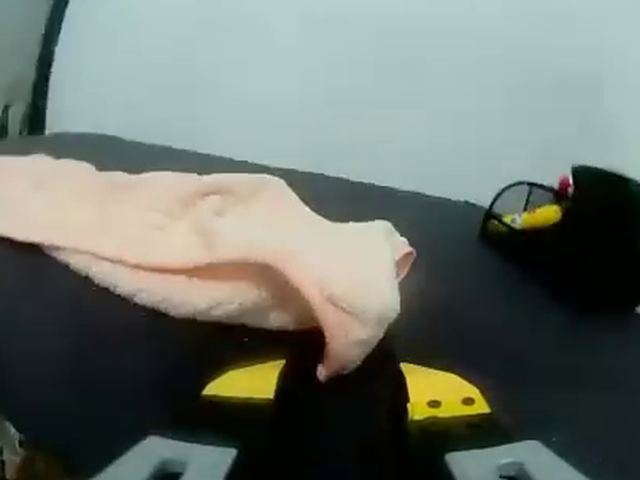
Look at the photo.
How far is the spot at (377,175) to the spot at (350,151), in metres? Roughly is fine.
0.08 metres
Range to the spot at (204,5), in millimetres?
643 millimetres
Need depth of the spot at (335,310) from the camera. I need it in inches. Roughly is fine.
5 inches
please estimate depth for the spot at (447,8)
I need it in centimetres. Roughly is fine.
56 centimetres
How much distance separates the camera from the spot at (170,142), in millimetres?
774 millimetres
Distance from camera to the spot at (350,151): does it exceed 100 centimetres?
no
